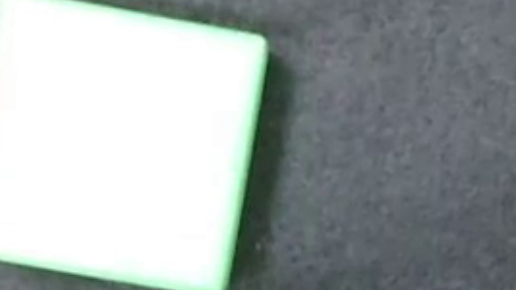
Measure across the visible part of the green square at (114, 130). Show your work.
True span: about 3.6 cm
Endpoints: (89, 274), (135, 11)
Apparent span = sqrt((135 - 89)^2 + (274 - 11)^2) = 267 px
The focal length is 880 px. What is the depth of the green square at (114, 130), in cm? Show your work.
Distance from the camera = focal length * true span / apparent span = 880 * 3.6 / 267 = 11.9 cm
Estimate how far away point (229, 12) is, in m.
0.127
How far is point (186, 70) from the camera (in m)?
0.117
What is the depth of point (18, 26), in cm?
11.7
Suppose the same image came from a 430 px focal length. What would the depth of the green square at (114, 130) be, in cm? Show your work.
Distance from the camera = focal length * true span / apparent span = 430 * 3.6 / 267 = 5.8 cm
